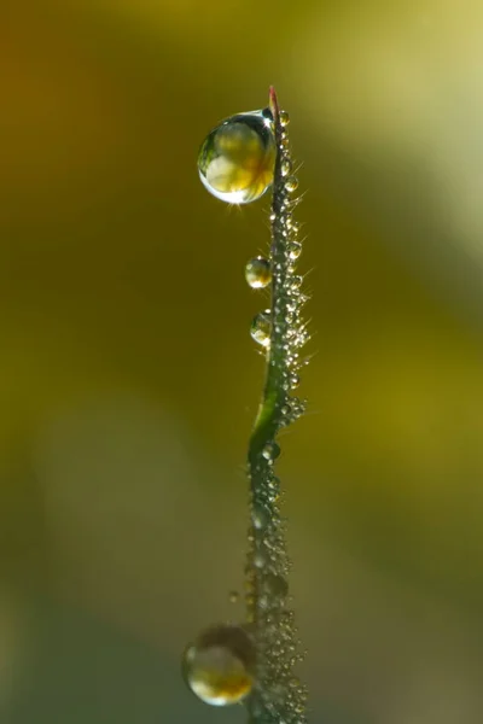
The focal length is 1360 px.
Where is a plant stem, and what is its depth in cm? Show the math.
Position in the image: (261, 465)
Endpoints: (271, 88), (271, 720)
Size in pixels = 720 - 88 = 632 px
Physical size: about 1.4 cm
Depth = focal length * physical size / size in pixels = 1360 * 1.4 / 632 = 3.0 cm
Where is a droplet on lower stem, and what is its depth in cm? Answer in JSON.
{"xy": [220, 665], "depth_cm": 2.9}
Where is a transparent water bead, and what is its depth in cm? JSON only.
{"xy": [239, 157], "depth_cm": 3.7}
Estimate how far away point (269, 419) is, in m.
0.029
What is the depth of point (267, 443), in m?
0.029
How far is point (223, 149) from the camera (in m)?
0.037
